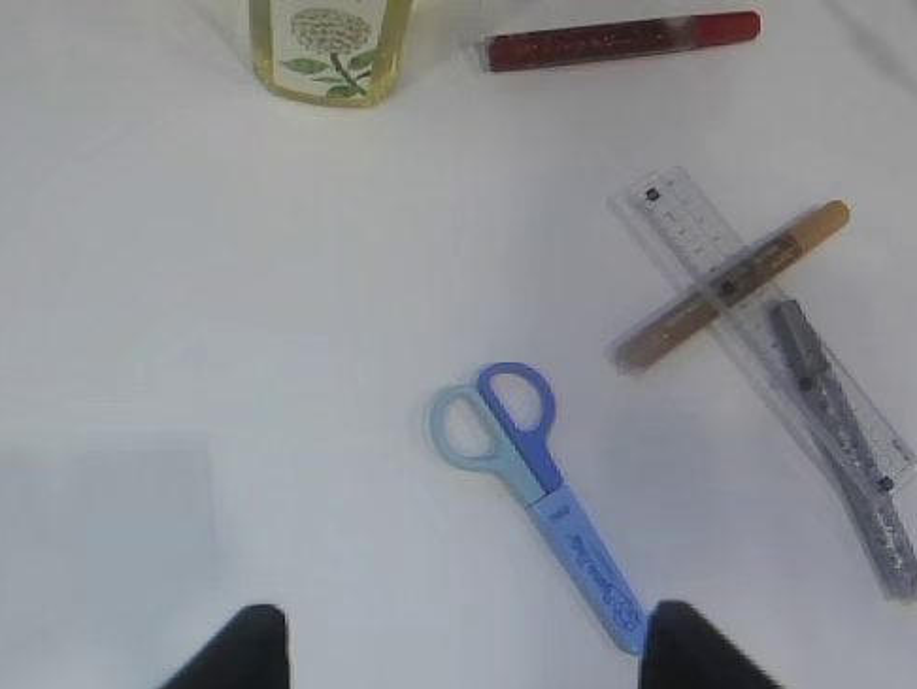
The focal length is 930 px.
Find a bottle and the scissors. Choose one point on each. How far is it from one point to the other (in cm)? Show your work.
Bottle: pixel (321, 51), depth: about 35.4 cm
Scissors: pixel (517, 457), depth: about 35.4 cm
Difference across the image: about 17.1 cm
Depth difference = 35.4 - 35.4 = 0.0 cm
Distance = sqrt(difference across the image^2 + depth difference^2) = sqrt(17.1^2 + 0.0^2) = 17.1 cm
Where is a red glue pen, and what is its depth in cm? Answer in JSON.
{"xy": [682, 33], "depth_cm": 42.0}
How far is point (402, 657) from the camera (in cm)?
33.2
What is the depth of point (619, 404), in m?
0.37
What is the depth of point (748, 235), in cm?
40.8
